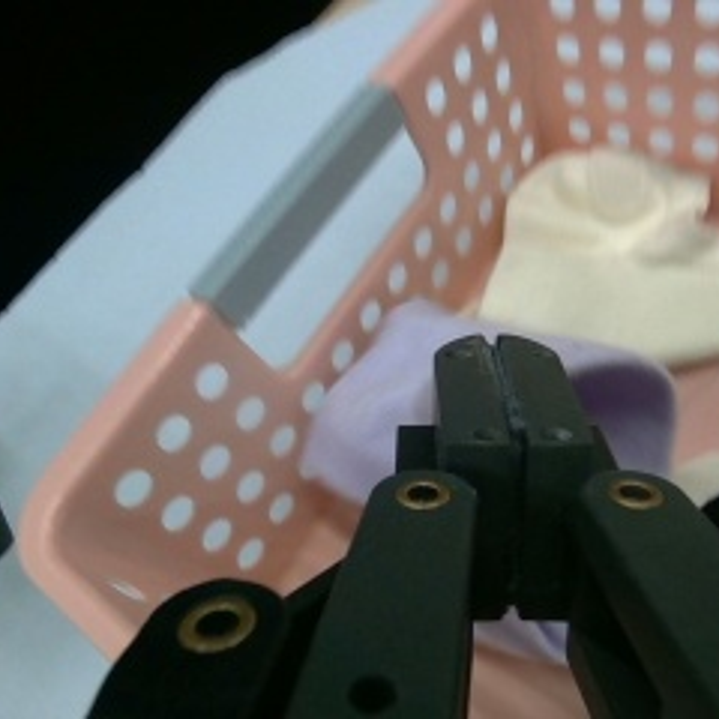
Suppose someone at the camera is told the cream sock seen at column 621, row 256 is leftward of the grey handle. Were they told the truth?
no
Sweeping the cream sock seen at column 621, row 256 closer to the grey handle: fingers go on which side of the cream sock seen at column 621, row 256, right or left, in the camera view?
right
